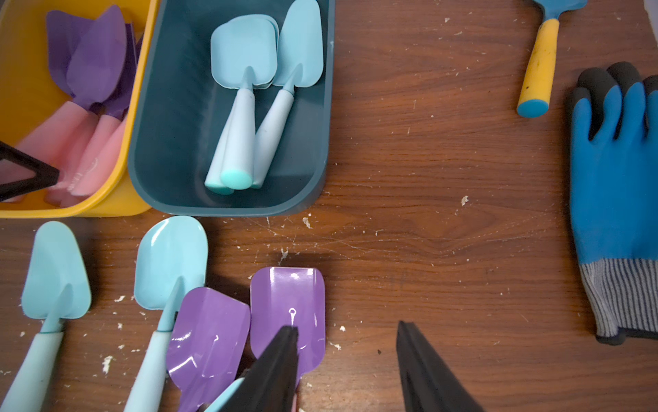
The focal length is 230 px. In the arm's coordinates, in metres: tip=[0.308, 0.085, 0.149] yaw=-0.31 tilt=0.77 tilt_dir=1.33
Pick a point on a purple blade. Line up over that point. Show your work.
Purple blade: pixel (288, 295)
Going straight down, the gripper lands at: (351, 308)
Error right in the image ≈ -0.057 m
Error up in the image ≈ 0.010 m
Image right, in the arm's axes = (cos(yaw), sin(yaw)) = (cos(-0.31), sin(-0.31)) = (0.952, -0.305)
Image up, in the arm's axes = (-sin(yaw), cos(yaw)) = (0.305, 0.952)
Move = error right × image right + error up × image up = -0.057 × (0.952, -0.305) + 0.010 × (0.305, 0.952) = (-0.051, 0.027) m
Target = tip + move = (0.308, 0.085) + (-0.051, 0.027) = (0.257, 0.112) m
Distance to move = √((-0.051)² + 0.027²) = 0.058 m
Already lined up (within 0.02 m)? 0.058 ≥ 0.02, so no
